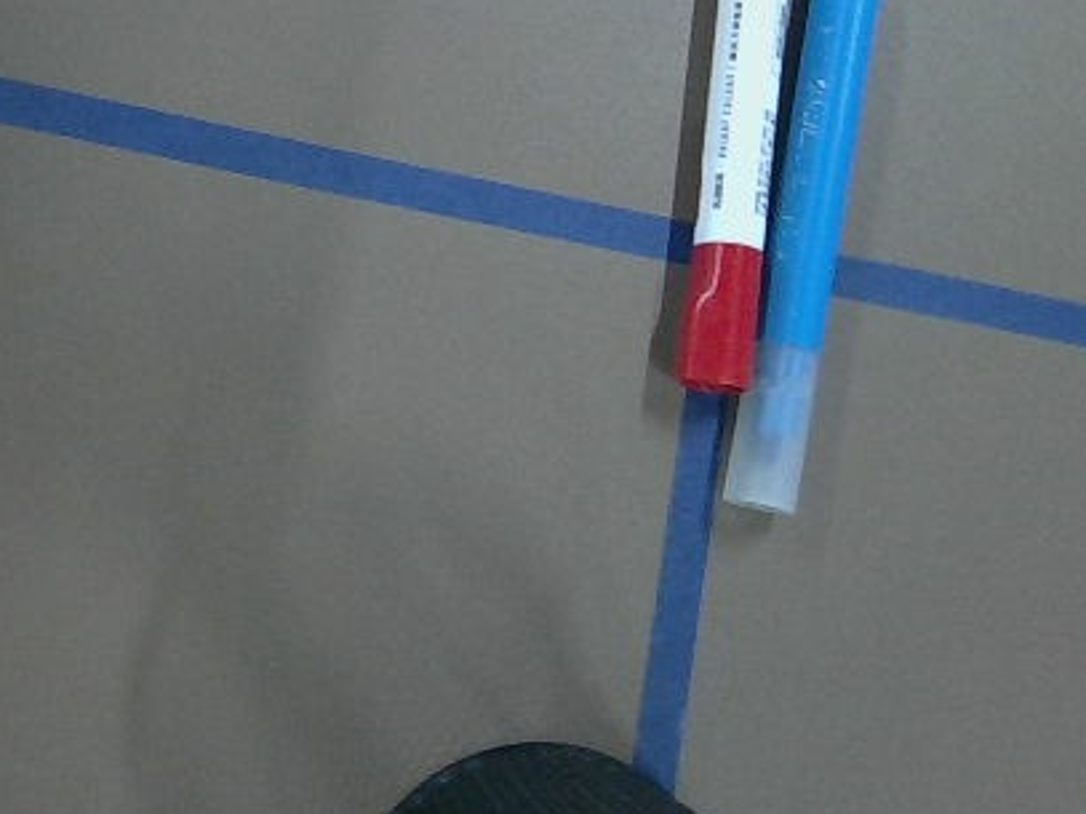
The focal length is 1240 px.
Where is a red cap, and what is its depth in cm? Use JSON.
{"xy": [721, 316], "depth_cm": 26.8}
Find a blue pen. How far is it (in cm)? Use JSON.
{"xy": [767, 449], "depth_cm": 26.6}
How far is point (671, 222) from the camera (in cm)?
28.2
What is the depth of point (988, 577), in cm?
27.7
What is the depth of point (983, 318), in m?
0.287
